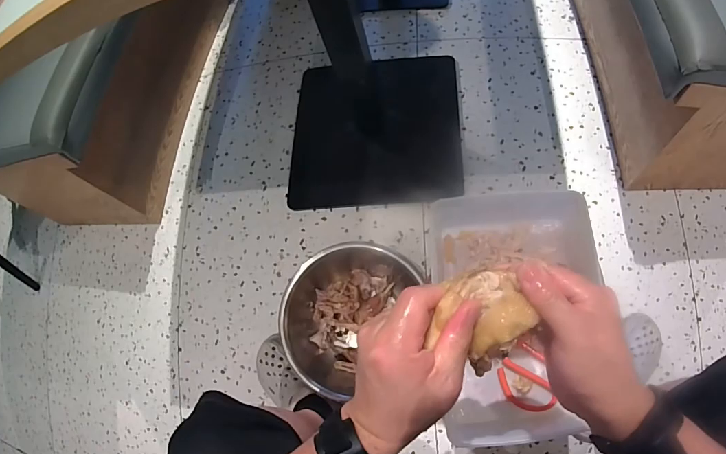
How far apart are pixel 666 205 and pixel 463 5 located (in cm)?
74.3

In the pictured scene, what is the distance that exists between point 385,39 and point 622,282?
2.713 feet

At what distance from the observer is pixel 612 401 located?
0.238m

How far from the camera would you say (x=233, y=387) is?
2.797ft

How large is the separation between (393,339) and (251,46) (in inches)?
43.38

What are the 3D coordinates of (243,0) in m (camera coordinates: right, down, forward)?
(-0.423, -0.722, 1.195)

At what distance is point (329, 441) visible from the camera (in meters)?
0.285

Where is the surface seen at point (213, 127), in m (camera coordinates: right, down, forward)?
(-0.407, -0.260, 1.059)

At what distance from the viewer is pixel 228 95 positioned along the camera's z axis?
1080 mm

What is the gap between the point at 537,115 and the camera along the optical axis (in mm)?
888

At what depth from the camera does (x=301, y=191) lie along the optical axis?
3.062ft

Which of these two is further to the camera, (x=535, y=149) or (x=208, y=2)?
(x=208, y=2)

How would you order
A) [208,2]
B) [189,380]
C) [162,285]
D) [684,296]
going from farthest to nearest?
[208,2], [162,285], [189,380], [684,296]

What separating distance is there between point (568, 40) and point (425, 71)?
387 mm

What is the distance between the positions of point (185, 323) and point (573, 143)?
3.217ft

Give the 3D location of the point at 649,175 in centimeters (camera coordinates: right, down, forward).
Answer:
(58.3, -11.3, 72.1)

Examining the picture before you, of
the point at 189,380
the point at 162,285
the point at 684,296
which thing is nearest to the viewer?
the point at 684,296

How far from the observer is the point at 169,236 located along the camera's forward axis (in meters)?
0.996

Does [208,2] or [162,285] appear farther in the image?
[208,2]

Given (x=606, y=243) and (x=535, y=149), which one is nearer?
(x=606, y=243)

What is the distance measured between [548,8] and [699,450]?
1.115 m

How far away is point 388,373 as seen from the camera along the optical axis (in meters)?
0.262

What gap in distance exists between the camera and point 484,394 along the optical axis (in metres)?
0.506
